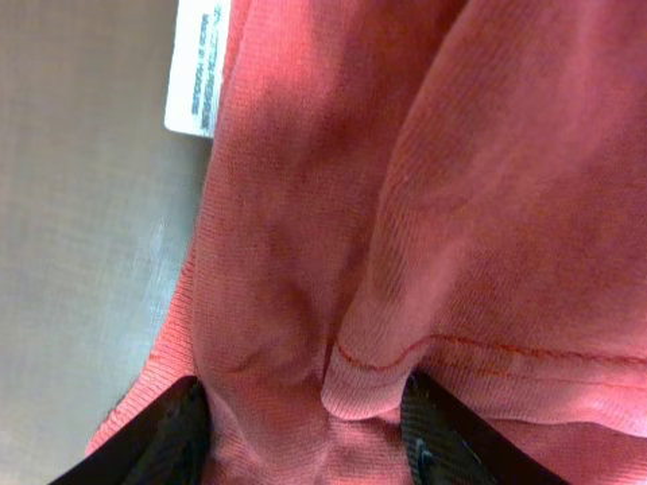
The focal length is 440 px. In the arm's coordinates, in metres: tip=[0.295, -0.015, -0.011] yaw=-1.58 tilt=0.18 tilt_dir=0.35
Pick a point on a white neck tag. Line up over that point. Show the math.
White neck tag: pixel (196, 68)
Spot straight below the gripper: (299, 397)
Offset right in the picture: about -0.020 m
Offset up in the picture: about 0.067 m
Picture right, in the arm's axes = (cos(yaw), sin(yaw)) = (cos(-1.58), sin(-1.58)) = (-0.009, -1.000)
Picture up, in the arm's axes = (-sin(yaw), cos(yaw)) = (1.000, -0.009)
Move = offset right * picture right + offset up * picture up = -0.020 * (-0.009, -1.000) + 0.067 * (1.000, -0.009) = (0.067, 0.019) m
Goal = tip + move = (0.295, -0.015) + (0.067, 0.019) = (0.362, 0.004) m
Length of the move = sqrt(0.067^2 + 0.019^2) = 0.070 m
Lined up before moving (within 0.02 m)? 0.070 >= 0.02, so no
